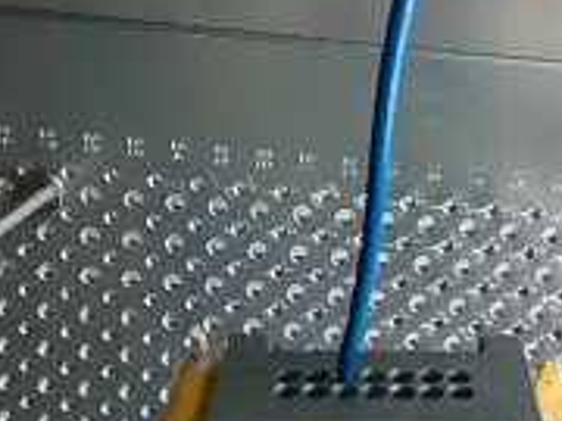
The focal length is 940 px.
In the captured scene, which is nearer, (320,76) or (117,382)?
(320,76)

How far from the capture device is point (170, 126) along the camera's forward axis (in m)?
0.44

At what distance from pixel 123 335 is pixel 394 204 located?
149 millimetres

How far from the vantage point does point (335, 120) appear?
436 mm

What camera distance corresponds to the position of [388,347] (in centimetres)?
46.2

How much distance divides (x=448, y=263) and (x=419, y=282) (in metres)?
0.02

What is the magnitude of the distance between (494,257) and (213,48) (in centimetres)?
16.4

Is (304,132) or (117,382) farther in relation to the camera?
(117,382)

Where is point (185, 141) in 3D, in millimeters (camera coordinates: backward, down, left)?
(-444, -32, 44)

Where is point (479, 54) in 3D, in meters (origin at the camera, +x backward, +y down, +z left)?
(-0.423, -0.071, -0.090)

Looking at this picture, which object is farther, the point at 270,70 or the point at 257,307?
the point at 257,307

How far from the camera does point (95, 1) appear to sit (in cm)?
43.1

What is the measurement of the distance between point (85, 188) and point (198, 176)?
53 mm

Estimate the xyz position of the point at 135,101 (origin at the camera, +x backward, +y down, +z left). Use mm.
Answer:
(-441, -50, 66)

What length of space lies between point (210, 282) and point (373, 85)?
0.12m

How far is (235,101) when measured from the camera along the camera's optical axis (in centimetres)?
43.7

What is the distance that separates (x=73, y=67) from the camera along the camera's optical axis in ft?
1.44

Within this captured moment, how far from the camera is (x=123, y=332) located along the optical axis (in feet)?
1.54

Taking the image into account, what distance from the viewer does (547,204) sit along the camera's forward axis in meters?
0.44

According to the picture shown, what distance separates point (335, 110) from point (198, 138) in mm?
65

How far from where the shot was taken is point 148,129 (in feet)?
1.46
